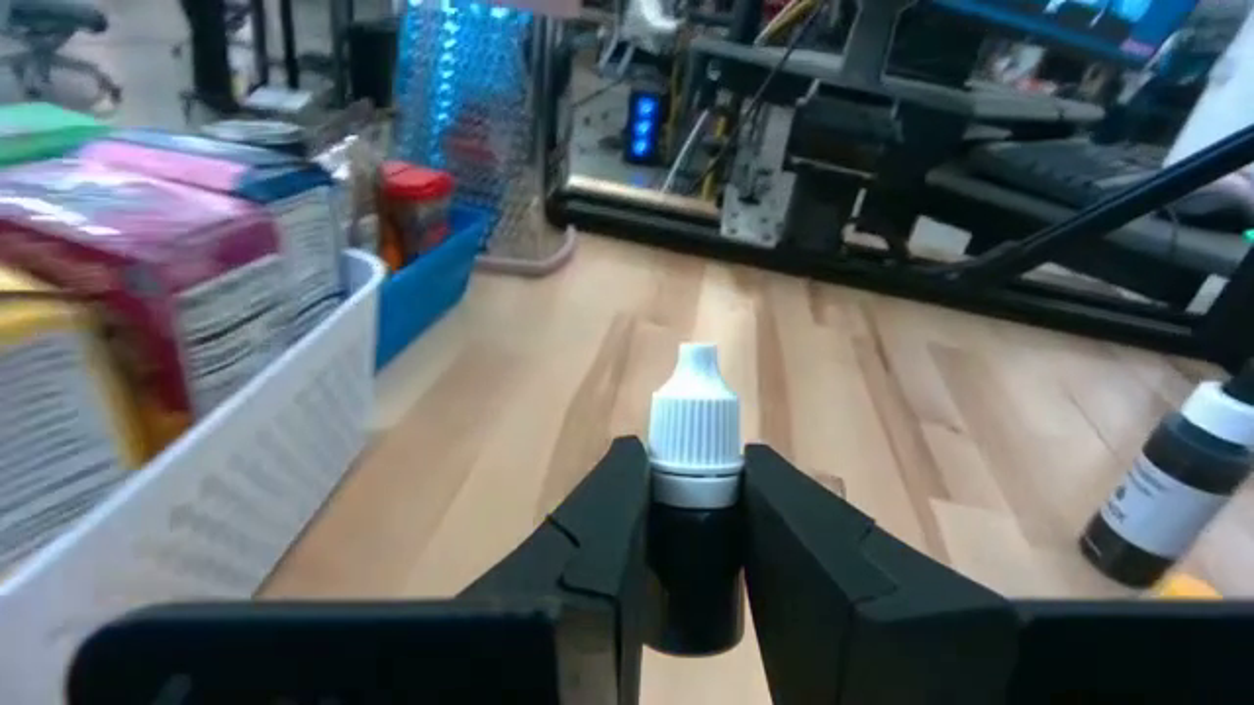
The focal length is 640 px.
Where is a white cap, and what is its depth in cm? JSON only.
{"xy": [694, 414], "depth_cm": 9.8}
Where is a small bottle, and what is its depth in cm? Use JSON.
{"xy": [1190, 470], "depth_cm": 25.9}
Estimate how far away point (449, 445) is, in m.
0.297
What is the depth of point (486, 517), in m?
0.261
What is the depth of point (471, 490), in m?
0.273
